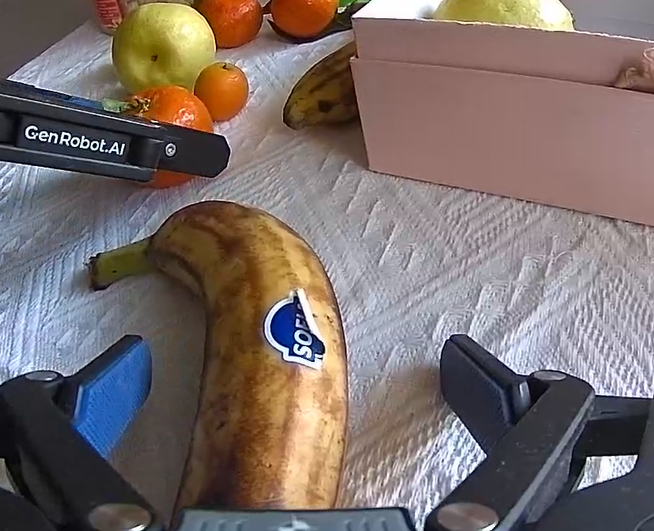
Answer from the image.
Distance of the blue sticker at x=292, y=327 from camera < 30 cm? Yes
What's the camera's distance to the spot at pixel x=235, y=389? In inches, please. The spot at pixel x=235, y=389 sits about 5.1 in away.
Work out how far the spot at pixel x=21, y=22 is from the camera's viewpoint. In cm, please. Estimated at 90.7 cm.
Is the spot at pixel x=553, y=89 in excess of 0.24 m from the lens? No
